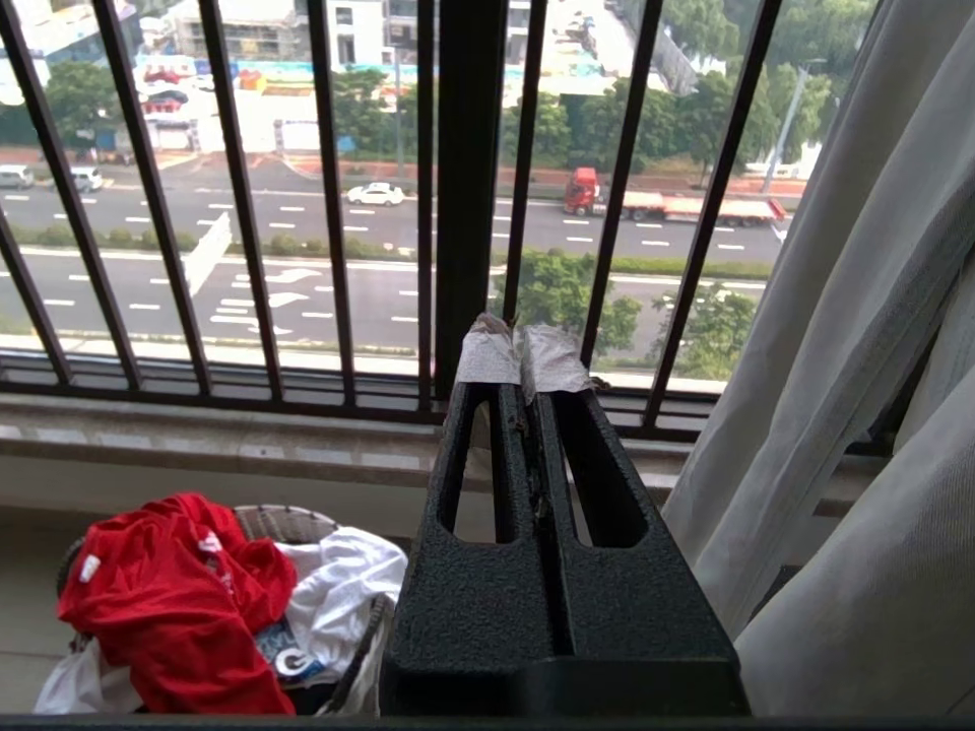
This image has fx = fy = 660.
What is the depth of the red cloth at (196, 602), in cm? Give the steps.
Actual size: about 26.4 cm
Edges: (59, 601), (286, 604)
Size in pixels = sqrt((286 - 59)^2 + (604 - 601)^2) = 227 px
Distance from the camera = focal length * actual size / size in pixels = 660 * 26.4 / 227 = 76.8 cm
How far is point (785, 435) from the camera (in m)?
0.491
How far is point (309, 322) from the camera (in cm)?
109.0
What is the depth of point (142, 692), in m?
0.720
